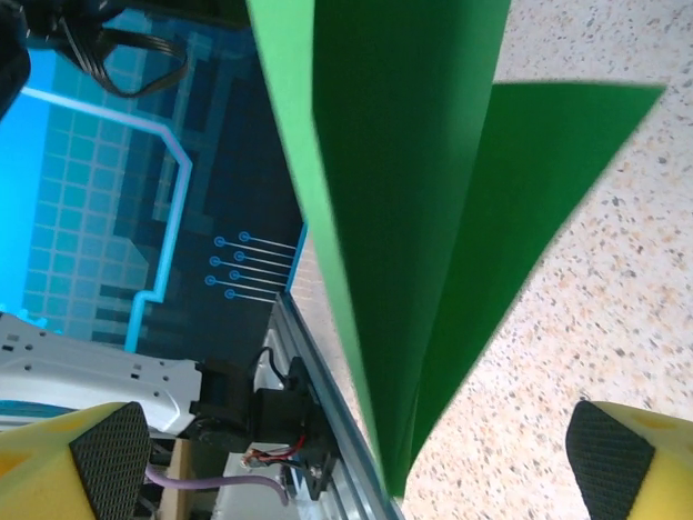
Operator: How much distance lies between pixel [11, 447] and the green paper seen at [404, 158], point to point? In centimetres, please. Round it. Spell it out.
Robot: Eight centimetres
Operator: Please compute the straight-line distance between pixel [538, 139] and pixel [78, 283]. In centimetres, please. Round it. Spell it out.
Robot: Seventy-nine centimetres
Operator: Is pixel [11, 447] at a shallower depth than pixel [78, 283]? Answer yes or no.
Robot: Yes
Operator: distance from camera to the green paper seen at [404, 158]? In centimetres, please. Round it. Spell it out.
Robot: Seven centimetres
